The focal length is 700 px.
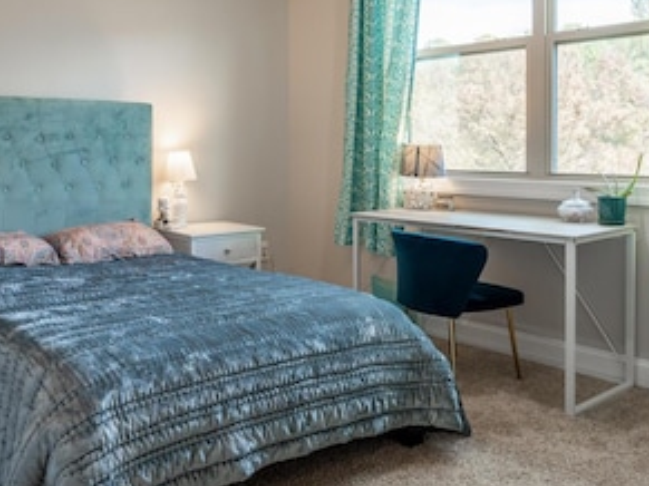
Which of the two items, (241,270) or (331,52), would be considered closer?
(241,270)

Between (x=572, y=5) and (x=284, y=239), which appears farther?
(x=284, y=239)

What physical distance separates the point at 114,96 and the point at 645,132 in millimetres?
2772

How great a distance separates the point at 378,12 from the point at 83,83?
1802 mm

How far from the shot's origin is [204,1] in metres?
4.39

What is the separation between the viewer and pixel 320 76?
15.6 feet

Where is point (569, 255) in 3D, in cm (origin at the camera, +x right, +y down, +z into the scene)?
(96, 3, 307)

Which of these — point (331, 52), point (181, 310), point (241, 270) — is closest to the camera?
point (181, 310)

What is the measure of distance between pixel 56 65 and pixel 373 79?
187cm

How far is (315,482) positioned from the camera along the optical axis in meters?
2.41

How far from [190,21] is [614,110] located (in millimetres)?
2460

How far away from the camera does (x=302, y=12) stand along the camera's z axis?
4820mm

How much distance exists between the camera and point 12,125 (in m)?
3.44

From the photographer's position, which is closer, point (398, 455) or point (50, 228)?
point (398, 455)

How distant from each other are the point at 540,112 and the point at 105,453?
2922mm

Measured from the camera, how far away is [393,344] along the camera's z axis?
2634 millimetres

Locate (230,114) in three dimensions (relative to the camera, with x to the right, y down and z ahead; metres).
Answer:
(-0.64, -0.87, 4.65)

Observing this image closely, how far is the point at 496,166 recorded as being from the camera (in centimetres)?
409

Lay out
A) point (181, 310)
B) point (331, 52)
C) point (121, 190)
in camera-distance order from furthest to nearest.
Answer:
point (331, 52) > point (121, 190) > point (181, 310)

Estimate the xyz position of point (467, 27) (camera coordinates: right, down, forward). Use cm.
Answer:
(80, -125, 413)

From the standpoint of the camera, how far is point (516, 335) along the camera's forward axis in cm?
401

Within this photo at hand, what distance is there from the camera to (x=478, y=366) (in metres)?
3.83

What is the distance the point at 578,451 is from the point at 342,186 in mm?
2177
